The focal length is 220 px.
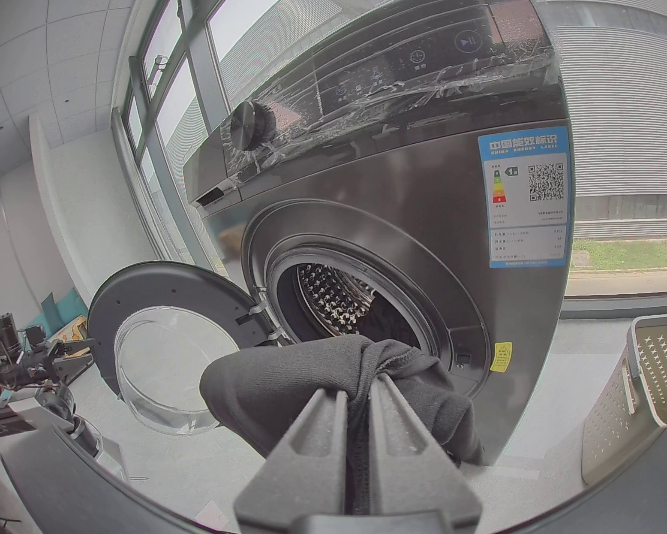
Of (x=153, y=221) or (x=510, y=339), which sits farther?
(x=153, y=221)

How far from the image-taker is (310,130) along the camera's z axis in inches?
7.30

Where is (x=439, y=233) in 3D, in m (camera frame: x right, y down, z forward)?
(0.092, -0.029, 0.180)

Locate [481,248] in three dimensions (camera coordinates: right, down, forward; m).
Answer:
(0.124, -0.014, 0.164)

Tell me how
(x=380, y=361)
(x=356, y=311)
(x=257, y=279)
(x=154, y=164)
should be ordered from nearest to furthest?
(x=380, y=361) → (x=257, y=279) → (x=356, y=311) → (x=154, y=164)

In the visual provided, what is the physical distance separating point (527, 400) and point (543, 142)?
0.317 m

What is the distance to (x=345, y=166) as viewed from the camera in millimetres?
194

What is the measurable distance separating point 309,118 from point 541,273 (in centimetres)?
24.8

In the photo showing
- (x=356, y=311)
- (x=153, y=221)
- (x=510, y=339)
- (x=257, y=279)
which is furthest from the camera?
(x=153, y=221)

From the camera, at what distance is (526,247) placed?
14.0cm

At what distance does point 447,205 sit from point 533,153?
7.7cm

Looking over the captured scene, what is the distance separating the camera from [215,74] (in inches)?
39.10

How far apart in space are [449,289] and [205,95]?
1561 mm

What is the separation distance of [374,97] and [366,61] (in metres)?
0.033

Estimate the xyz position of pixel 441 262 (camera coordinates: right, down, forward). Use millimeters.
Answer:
(101, -3, 194)

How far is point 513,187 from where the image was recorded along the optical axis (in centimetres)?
12.5

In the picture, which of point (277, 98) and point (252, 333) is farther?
point (252, 333)

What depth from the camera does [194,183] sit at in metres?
0.375

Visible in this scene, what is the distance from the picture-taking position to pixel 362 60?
13.2cm

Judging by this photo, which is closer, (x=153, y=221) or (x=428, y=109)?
(x=428, y=109)

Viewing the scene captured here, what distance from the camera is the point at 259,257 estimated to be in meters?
0.385

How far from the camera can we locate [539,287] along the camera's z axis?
146 millimetres

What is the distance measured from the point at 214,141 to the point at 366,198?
26.8 centimetres
